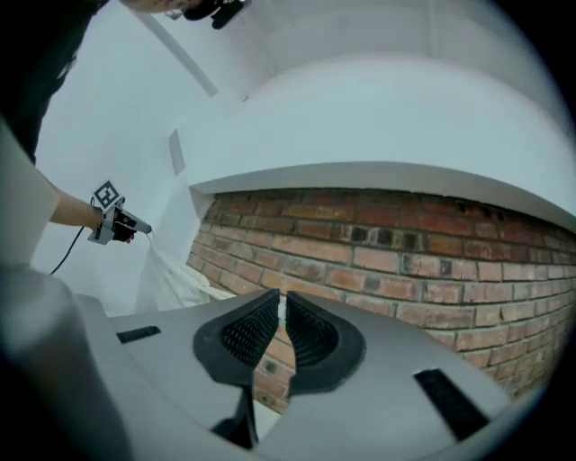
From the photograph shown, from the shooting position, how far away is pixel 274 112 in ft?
1.524

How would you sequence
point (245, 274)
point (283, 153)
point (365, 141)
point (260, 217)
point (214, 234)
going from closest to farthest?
point (365, 141), point (283, 153), point (245, 274), point (260, 217), point (214, 234)

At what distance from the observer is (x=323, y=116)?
0.352 metres

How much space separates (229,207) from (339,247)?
503 millimetres

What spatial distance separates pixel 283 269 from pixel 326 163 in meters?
0.303

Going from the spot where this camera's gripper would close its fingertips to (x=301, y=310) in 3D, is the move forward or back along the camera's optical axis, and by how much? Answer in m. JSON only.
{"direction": "back", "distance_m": 0.023}

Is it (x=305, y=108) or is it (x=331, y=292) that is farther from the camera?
(x=305, y=108)

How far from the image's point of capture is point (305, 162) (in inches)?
12.28

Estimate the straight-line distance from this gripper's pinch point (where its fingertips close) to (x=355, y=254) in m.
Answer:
0.281

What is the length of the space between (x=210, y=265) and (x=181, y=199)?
1.204ft

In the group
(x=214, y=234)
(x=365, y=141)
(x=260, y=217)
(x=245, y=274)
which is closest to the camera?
(x=365, y=141)

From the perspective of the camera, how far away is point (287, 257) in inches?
15.42

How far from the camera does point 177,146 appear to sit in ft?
1.764

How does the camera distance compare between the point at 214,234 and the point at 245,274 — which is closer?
the point at 245,274

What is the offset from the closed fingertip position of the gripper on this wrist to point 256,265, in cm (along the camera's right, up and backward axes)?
(-8.8, -7.2, -31.8)

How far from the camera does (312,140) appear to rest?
1.087ft

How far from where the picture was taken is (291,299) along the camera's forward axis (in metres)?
0.094

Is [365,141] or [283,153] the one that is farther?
[283,153]

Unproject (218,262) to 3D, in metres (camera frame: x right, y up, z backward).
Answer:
(-0.270, -0.143, -0.498)

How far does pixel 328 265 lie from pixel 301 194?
0.254 meters

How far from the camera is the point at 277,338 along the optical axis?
0.303 metres

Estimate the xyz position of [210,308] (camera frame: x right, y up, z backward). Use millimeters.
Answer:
(-46, -49, -69)

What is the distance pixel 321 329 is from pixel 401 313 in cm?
31.5

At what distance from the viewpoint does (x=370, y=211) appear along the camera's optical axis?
343 mm

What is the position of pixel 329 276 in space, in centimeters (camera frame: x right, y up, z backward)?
(11.0, -12.7, -32.3)

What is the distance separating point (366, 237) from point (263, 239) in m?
0.316

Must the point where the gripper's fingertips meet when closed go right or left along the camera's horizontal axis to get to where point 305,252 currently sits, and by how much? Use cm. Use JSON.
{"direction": "right", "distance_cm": 6.1}
